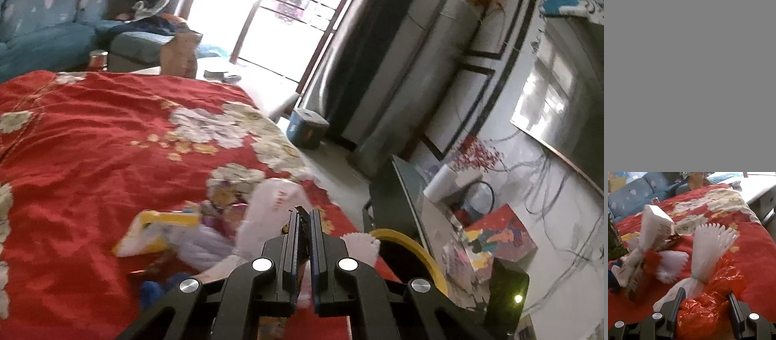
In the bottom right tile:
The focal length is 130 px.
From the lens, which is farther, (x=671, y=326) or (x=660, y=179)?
(x=660, y=179)

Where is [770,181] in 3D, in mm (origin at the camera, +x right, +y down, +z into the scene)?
(812, -811, 1017)

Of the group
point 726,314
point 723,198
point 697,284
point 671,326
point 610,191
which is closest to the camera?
point 671,326

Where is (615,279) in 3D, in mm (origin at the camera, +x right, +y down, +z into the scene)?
(-162, 46, 233)

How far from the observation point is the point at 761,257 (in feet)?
0.582

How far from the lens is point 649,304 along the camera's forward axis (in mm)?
188

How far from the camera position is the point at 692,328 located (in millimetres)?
78

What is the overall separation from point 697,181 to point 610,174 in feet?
7.830

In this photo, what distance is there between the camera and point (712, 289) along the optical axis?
0.113m

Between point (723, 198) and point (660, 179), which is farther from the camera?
point (660, 179)

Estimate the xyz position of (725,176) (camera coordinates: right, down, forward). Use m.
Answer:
(0.458, -1.154, 1.574)

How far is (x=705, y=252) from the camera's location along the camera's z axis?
0.151 m

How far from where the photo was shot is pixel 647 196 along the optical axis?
92.71 inches

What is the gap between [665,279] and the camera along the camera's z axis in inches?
7.74

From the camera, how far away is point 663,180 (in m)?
2.455

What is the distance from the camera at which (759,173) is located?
5.522 ft

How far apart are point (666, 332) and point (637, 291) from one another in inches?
5.62

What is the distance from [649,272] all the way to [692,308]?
125 millimetres

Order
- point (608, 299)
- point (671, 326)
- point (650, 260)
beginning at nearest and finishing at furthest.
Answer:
1. point (671, 326)
2. point (650, 260)
3. point (608, 299)

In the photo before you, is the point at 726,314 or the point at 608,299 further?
the point at 608,299

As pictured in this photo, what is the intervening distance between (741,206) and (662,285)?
29.0cm

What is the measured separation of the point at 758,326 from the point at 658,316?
0.062 metres

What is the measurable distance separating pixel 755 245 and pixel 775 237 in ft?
3.361
